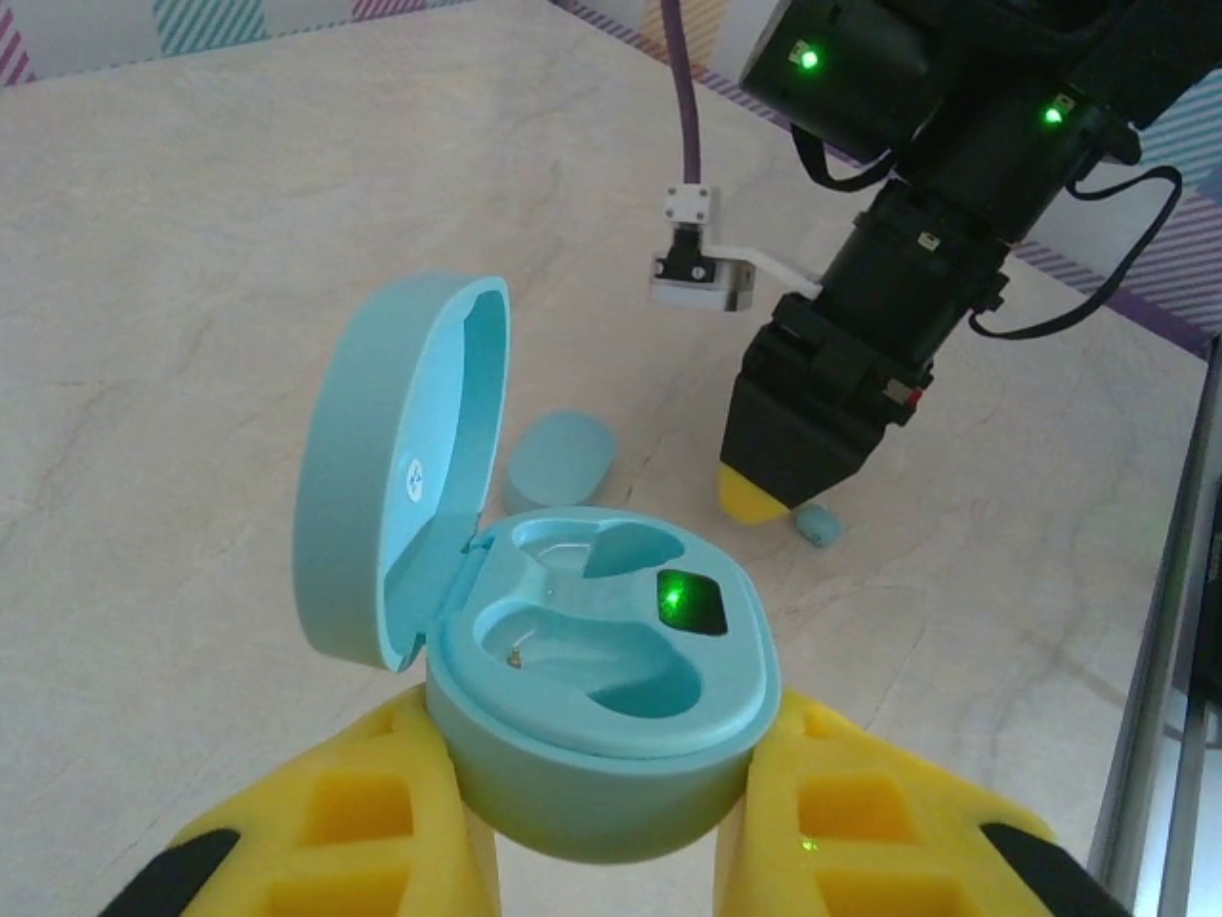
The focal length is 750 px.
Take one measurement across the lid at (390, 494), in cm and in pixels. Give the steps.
Real span ≈ 4.5 cm
Endpoints: (354, 660), (440, 274)
Span in the image = sqrt((440 - 354)^2 + (660 - 274)^2) = 395 px
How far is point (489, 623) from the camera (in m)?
0.09
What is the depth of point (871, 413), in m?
0.29
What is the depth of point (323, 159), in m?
0.49
